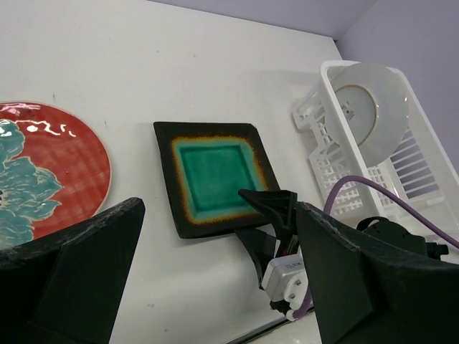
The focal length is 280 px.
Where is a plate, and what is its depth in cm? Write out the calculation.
Location: (211, 160)
Edges: (209, 123), (231, 231)
Apparent span = √((231 - 209)² + (231 - 123)²) = 110 px
Actual span ≈ 19.8 cm
Depth = focal length · actual span / apparent span = 280 · 19.8 / 110 = 50.4 cm
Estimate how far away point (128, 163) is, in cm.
45.9
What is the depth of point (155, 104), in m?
0.52
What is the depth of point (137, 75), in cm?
53.0
